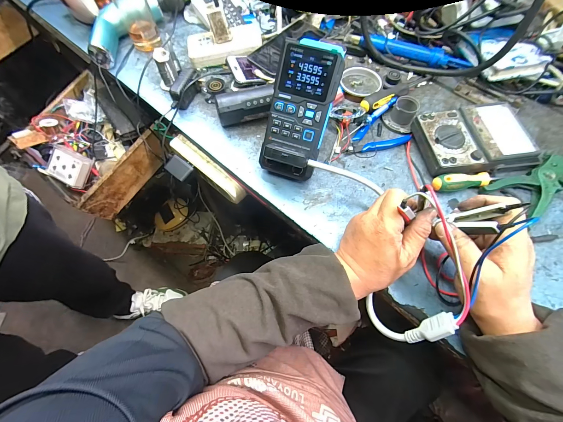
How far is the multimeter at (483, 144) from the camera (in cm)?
43.4
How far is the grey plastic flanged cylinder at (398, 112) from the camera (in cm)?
47.4
